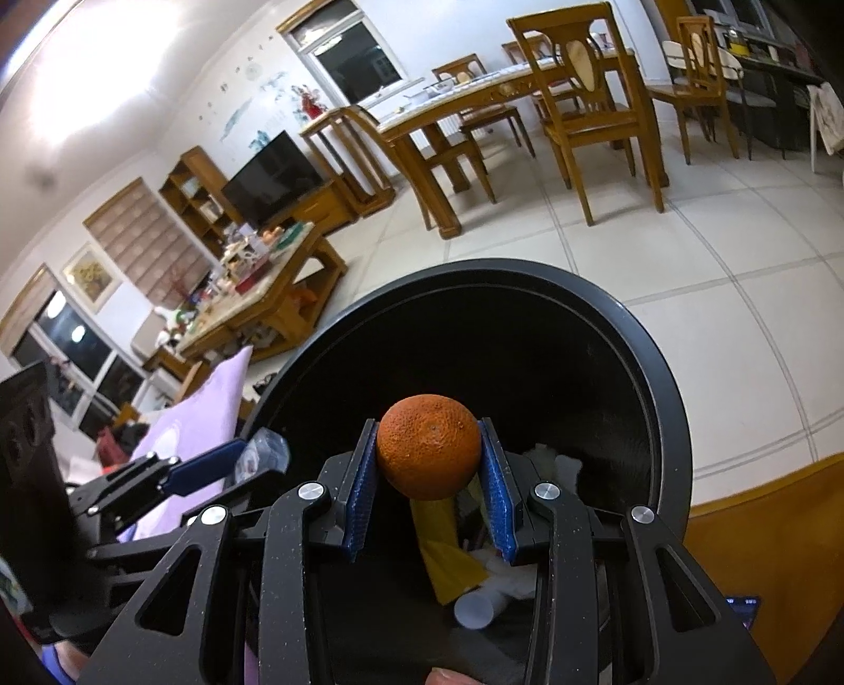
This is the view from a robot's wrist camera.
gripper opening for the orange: 0.033 m
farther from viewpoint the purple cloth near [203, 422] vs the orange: the purple cloth
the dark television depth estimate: 2.742 m
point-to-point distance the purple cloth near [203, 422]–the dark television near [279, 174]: 3.336 m
